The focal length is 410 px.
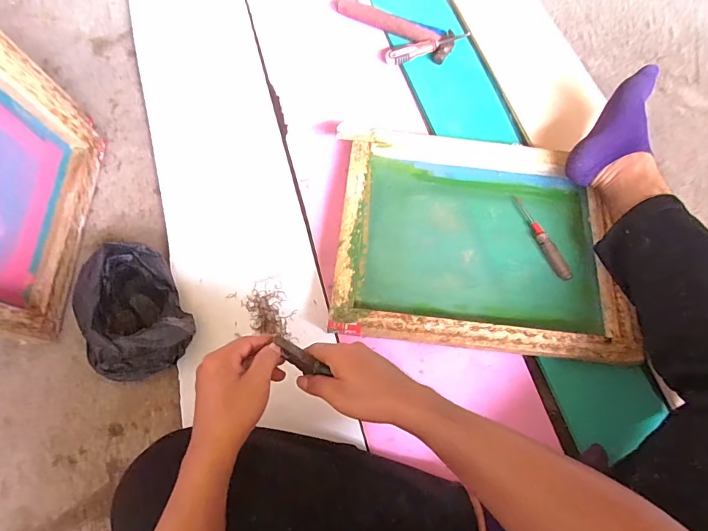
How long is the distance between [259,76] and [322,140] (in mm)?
197

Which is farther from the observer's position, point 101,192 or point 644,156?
point 101,192

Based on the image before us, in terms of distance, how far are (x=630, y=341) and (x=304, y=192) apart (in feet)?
1.828

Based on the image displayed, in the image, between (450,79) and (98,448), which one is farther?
(450,79)

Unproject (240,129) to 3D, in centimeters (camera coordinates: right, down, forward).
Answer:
(-21.5, -25.8, 77.3)

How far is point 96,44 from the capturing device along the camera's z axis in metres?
0.821

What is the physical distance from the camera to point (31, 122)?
0.618 meters

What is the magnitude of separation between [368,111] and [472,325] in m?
0.457

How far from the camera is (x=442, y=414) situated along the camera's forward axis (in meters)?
0.399

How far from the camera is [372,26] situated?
2.808 ft

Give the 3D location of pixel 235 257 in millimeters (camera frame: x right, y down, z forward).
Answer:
(-199, -13, 685)

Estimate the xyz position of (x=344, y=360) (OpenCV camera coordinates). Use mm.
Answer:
(-10, 104, 450)

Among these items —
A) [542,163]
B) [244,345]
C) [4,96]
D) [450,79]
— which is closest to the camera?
[244,345]

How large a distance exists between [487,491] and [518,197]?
50.4 centimetres

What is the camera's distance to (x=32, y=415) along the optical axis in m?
0.597

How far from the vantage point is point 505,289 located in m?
0.664

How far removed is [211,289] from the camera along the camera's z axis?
0.655 meters

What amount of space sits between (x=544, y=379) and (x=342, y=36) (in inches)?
29.58

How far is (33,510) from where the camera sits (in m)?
0.547

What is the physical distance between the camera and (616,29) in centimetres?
90.0

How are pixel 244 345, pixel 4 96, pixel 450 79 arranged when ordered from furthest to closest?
pixel 450 79 → pixel 4 96 → pixel 244 345

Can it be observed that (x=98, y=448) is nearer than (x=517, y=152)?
Yes

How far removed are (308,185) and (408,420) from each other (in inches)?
17.93
